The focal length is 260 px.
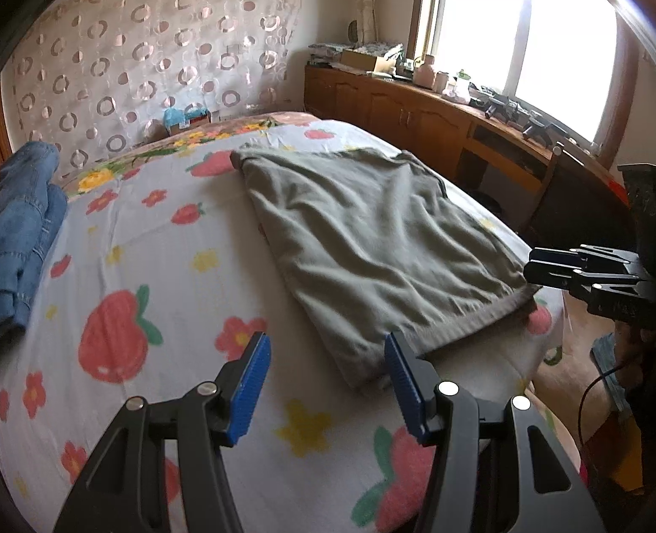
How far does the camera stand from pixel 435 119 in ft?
3.62

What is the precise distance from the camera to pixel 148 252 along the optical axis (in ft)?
0.62

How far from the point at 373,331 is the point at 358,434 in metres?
0.06

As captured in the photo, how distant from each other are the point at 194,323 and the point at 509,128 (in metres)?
1.40

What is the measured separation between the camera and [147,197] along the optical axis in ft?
0.81

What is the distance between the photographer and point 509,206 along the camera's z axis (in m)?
1.28

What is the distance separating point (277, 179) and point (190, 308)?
0.464 ft

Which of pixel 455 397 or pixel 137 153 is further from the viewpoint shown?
pixel 137 153

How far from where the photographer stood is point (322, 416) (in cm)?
12.3

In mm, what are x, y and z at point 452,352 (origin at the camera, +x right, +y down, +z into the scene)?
(83, 57, 153)

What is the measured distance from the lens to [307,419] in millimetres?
122

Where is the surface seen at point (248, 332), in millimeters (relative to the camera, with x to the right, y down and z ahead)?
(-50, 41, 154)

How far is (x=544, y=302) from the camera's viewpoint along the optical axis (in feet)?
0.61

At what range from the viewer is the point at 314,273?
0.528ft

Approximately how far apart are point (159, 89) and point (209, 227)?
1920 mm

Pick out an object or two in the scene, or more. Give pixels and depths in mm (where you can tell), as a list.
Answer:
- grey-green pants (373,244): 198 mm
- bright window (521,54)
- bed (132,261): 181 mm

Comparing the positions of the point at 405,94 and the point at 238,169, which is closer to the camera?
the point at 238,169

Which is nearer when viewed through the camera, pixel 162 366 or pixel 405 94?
pixel 162 366
